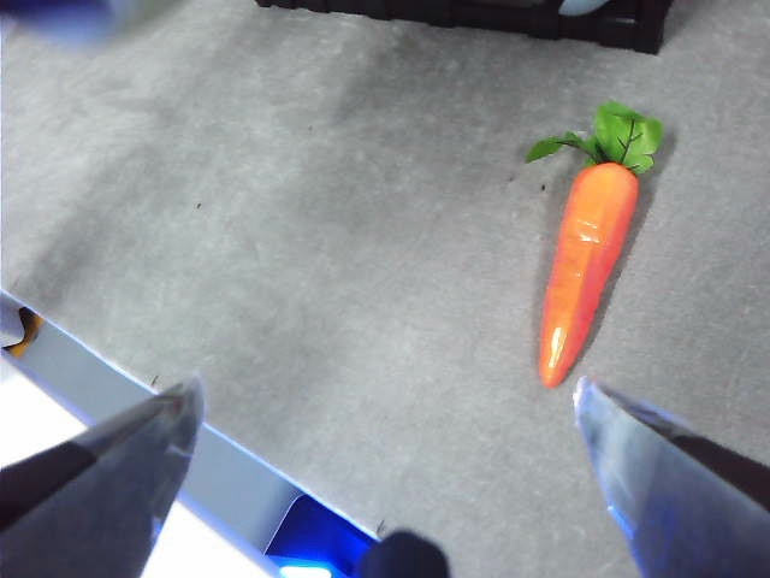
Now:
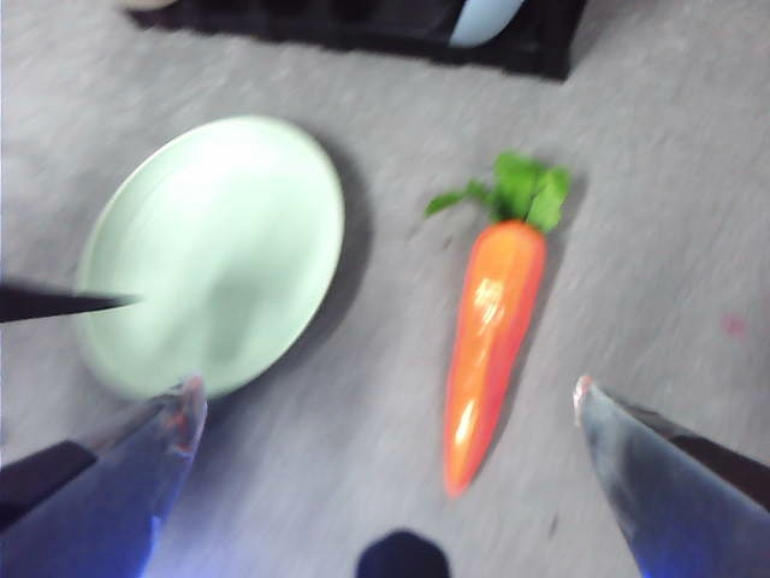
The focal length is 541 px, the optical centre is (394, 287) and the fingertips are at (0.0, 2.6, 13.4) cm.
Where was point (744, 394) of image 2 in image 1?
out of view
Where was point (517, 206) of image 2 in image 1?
[614, 149]
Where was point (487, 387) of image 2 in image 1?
[580, 303]
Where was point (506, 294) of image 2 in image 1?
[602, 223]
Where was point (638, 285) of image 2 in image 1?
[722, 225]
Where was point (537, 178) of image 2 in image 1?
[633, 125]
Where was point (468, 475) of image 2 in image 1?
[561, 374]
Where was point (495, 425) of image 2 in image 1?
[586, 335]
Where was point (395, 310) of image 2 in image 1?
[492, 243]
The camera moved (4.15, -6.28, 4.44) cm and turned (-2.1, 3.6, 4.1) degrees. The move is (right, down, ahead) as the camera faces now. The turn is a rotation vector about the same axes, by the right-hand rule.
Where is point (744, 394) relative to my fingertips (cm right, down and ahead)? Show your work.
Same point in image 1: out of view, so can't triangulate
Depth by eye ≈ 26.5 cm
Right of the camera = (x − centre x) × depth / focal length = (744 − 394) × 26.5 / 541 = 17.1 cm
Down from the camera = (y − centre y) × depth / focal length = (394 − 287) × 26.5 / 541 = 5.2 cm
Offset = (right, down, depth) − fingertips = (17.1, 5.2, 26.5) − (0.0, 2.6, 13.4) = (17.1, 2.6, 13.1) cm
Between the fingers? no
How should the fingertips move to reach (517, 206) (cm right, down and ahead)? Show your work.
Same point in image 1: (614, 149)
Lens distortion: small
Without the rotation = (614, 149) rotated by (2.1, -3.6, -4.1) degrees = (567, 117)
Disparity in y = 117 − 206 = -89 px
Pixels from centre = 117 − 287 = -170 px
Depth = (focal length × move down − pixels from centre × move ahead) / disparity = (541 × (-6.28) − (-170) × 4.44) / (-89) = (-3397.48 − (-754.8)) / (-89) = -2642.68 / (-89) = 29.7 cm
Right of the camera = (x − centre x) × depth / focal length = (517 − 394) × 29.7 / 541 = 6.8 cm
Down from the camera = (y − centre y) × depth / focal length = (206 − 287) × 29.7 / 541 = -4.4 cm
Offset = (right, down, depth) − fingertips = (6.8, -4.4, 29.7) − (0.0, 2.6, 13.4) = (6.8, -7.0, 16.3) cm
Between the fingers? no
